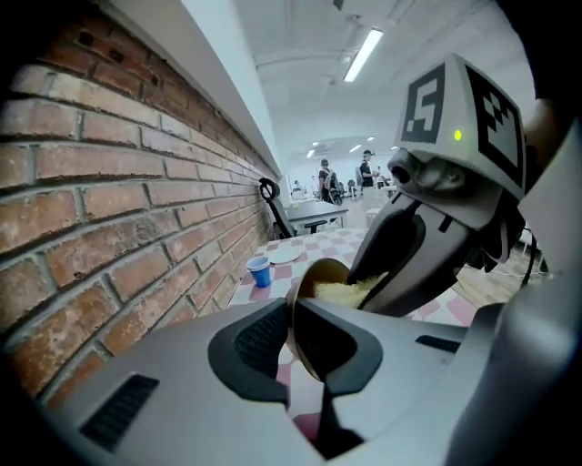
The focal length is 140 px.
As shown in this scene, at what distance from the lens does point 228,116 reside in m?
0.49

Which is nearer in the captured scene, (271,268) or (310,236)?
(271,268)

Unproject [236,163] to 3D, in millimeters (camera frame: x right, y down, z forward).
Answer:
(-281, -367, 672)

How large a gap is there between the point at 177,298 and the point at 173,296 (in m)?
0.01

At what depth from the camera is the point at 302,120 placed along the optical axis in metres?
2.75

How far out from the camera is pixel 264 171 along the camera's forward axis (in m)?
1.50

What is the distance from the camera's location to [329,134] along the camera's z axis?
301.0 cm

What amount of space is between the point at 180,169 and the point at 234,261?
34.4 centimetres

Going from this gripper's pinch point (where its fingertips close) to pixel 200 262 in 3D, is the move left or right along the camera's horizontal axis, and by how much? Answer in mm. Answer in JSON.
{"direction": "left", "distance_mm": 228}

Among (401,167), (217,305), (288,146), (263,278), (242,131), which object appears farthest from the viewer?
(288,146)

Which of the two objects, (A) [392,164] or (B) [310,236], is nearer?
(A) [392,164]

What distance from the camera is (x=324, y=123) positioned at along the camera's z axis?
110.47 inches

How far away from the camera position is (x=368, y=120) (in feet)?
8.79

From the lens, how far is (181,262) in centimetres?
24.4

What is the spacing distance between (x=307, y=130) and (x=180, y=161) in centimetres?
360.4

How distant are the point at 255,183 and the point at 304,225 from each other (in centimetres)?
70.4

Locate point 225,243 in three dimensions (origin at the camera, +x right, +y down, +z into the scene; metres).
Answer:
(-0.218, 0.042, 0.451)

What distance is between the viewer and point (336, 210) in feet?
4.87

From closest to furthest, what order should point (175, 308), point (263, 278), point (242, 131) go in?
point (175, 308) → point (263, 278) → point (242, 131)

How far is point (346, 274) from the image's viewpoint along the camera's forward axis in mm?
149

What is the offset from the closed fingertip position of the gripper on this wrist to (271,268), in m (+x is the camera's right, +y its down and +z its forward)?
(-0.080, 0.095, 0.435)

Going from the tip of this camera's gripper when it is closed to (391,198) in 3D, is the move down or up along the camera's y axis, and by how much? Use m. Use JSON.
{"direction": "up", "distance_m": 0.089}

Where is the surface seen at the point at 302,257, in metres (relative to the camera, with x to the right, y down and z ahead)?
(0.058, 0.112, 0.591)

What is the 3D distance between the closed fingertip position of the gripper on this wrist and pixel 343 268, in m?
0.07

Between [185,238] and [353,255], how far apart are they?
1.814 feet

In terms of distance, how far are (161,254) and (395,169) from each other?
35.2cm

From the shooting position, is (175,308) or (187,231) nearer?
(175,308)
